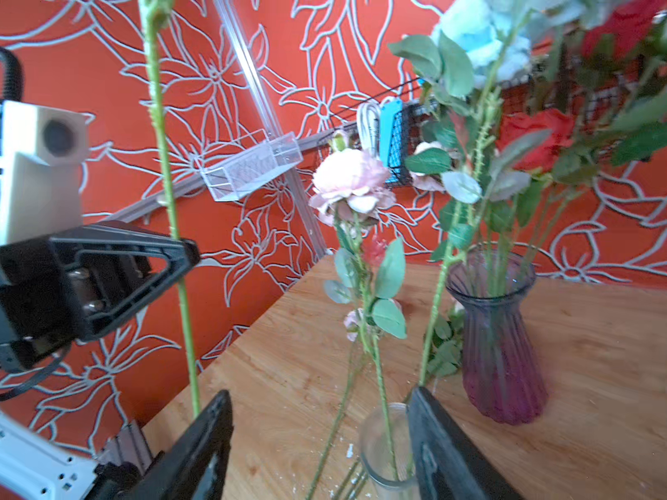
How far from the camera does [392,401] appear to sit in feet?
1.655

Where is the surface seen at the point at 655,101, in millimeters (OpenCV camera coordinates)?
(243, -105, 220)

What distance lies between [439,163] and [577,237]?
50.0 cm

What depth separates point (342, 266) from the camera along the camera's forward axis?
0.258 metres

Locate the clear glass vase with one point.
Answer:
(378, 451)

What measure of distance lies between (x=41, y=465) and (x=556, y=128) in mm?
699

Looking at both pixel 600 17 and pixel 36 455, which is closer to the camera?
pixel 600 17

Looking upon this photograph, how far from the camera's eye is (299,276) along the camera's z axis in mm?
1060

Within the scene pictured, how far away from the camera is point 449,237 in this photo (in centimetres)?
22.3

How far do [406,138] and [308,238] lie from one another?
1.909 ft

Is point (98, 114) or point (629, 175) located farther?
point (98, 114)

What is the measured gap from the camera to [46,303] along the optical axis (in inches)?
6.44

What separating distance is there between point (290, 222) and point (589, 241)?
0.795m

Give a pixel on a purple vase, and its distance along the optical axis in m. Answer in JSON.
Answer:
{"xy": [495, 338], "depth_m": 0.366}

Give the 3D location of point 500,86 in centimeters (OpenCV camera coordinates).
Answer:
(11.4, -10.5, 19.3)

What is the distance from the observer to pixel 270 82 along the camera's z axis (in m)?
0.836

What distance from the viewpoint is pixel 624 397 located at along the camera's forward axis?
400 millimetres

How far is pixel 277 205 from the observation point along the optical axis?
96.7 centimetres

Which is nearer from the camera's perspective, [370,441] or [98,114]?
[370,441]
